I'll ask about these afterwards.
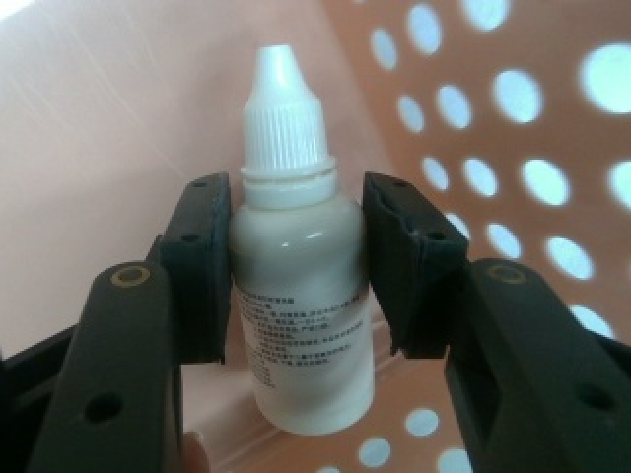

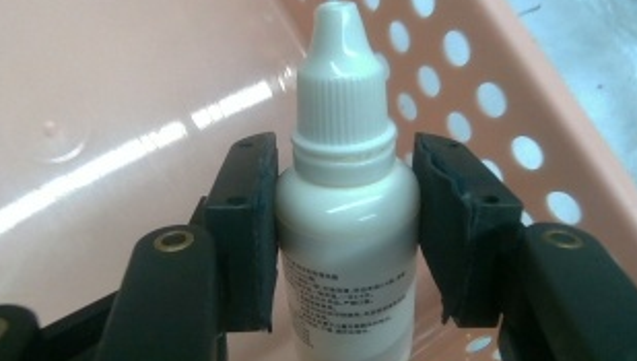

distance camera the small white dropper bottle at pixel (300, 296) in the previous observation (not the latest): 4in
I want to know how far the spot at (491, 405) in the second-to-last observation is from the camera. 3in
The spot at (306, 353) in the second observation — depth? 4in
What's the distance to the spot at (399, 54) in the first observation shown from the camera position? 3in
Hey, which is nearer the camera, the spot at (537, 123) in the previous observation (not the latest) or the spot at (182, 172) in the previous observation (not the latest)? The spot at (537, 123) in the previous observation (not the latest)
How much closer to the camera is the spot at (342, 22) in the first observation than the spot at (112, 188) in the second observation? 2in
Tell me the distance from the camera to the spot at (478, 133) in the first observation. 3in
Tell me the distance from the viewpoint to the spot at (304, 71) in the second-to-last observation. 4in
